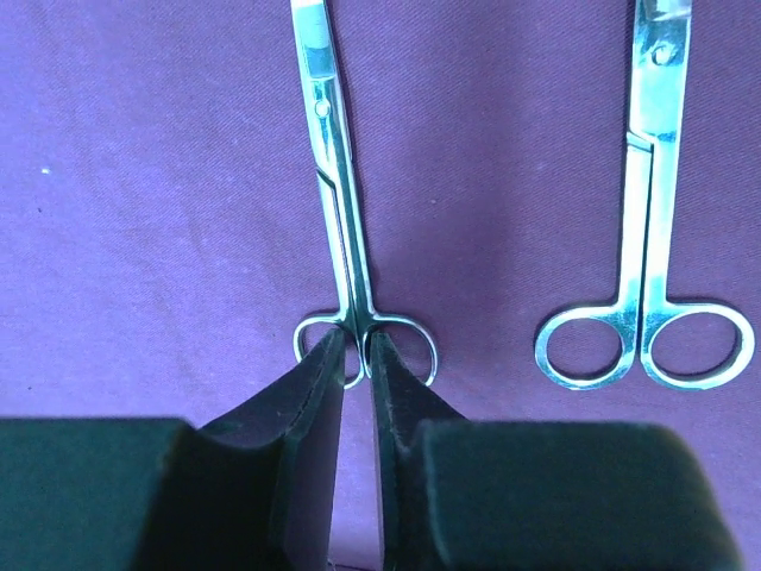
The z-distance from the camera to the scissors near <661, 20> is nine centimetres.
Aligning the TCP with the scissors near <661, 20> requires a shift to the right.
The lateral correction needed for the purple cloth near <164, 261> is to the left.
